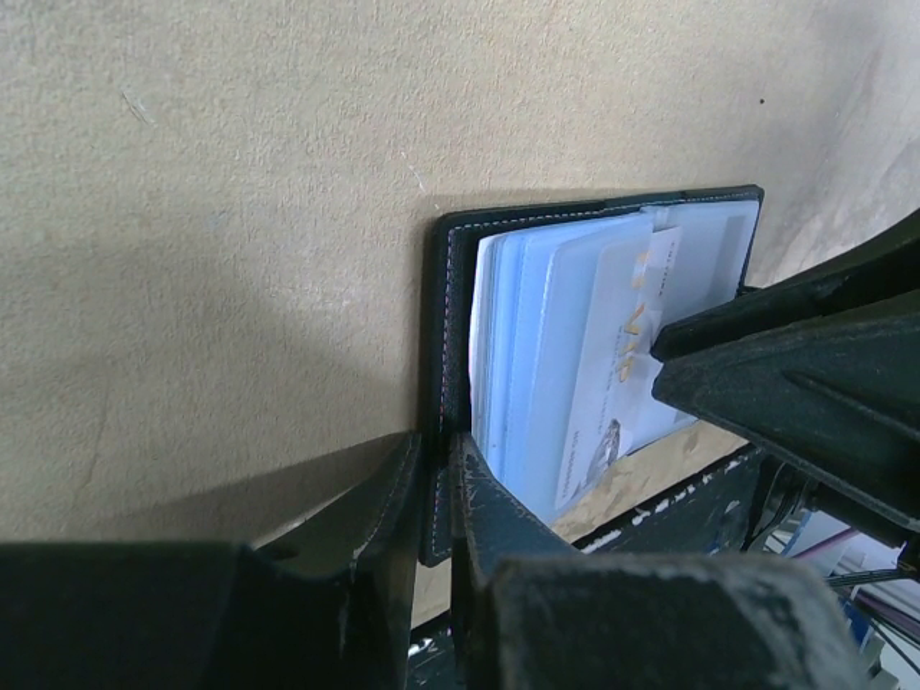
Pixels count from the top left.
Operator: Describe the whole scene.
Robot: An open black card holder with light stitching lies on a worn tan surface, its clear sleeves holding cards. Dark gripper fingers reach in from the right and from the bottom. Past the surface's edge, some cables can be seen in the lower right corner.
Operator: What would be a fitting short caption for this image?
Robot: Gripper reaching for an open card holder
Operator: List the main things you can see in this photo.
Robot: Black card holder, cards in clear sleeves, dark gripper fingers, tan surface, cables
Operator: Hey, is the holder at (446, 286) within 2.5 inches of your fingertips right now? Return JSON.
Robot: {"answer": true}
